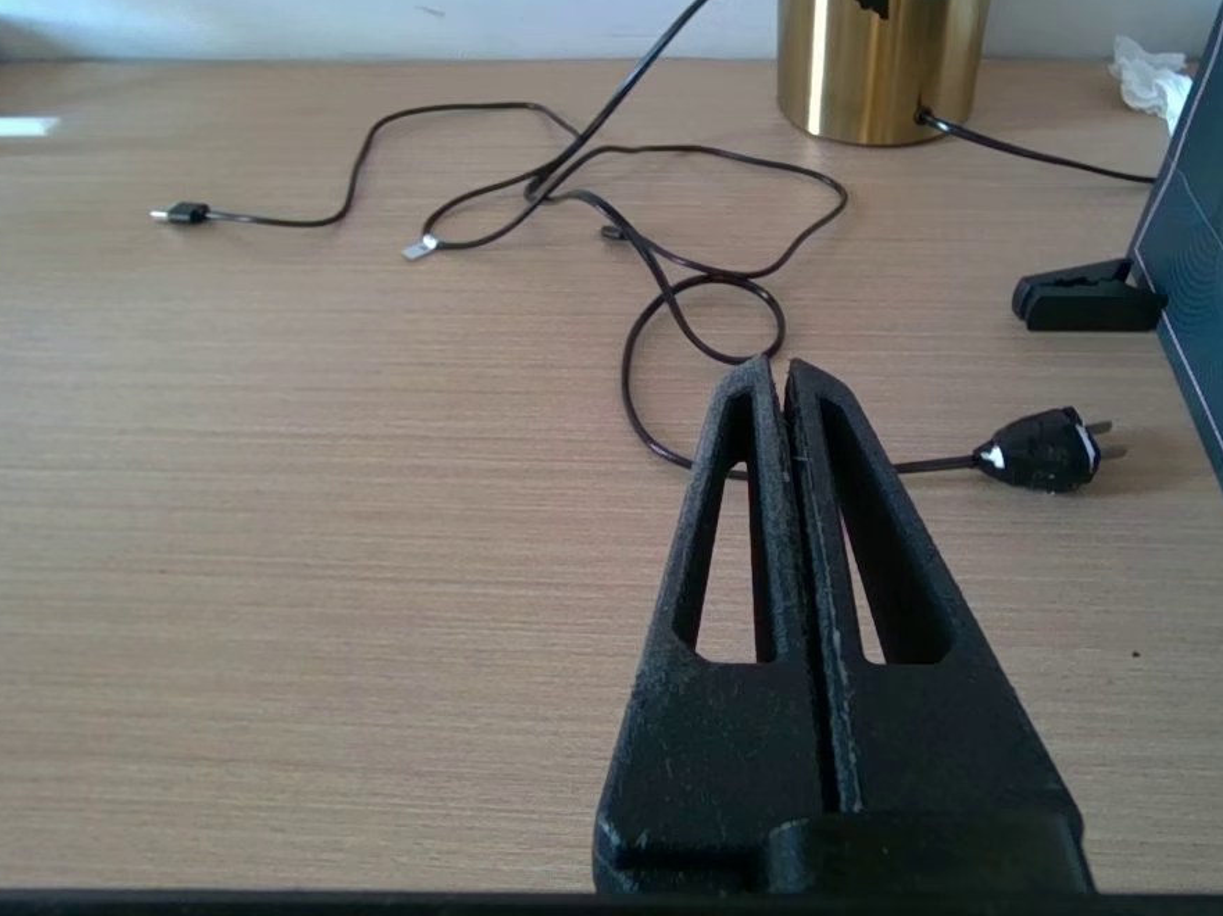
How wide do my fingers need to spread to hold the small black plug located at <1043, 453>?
About 1.6 inches
